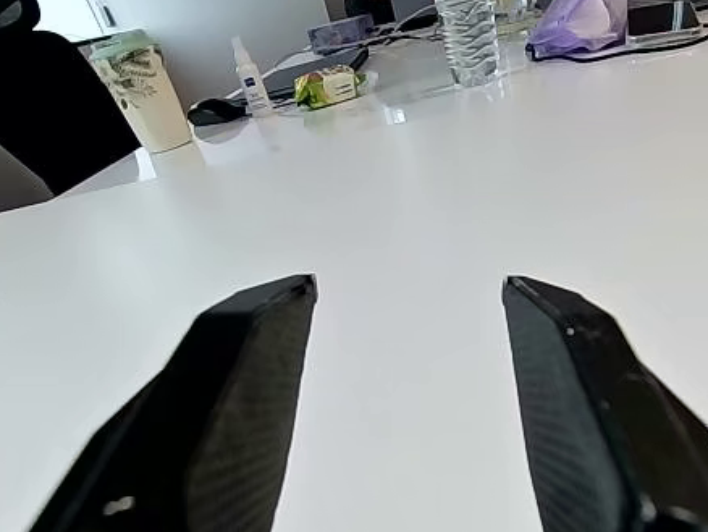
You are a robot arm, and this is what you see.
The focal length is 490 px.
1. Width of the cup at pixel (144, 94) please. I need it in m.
0.076 metres
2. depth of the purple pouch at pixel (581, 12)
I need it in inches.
23.1 inches
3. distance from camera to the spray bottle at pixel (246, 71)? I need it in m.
0.735 metres
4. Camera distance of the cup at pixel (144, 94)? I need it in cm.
64.1 centimetres
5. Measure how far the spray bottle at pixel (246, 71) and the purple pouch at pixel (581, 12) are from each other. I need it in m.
0.478 metres
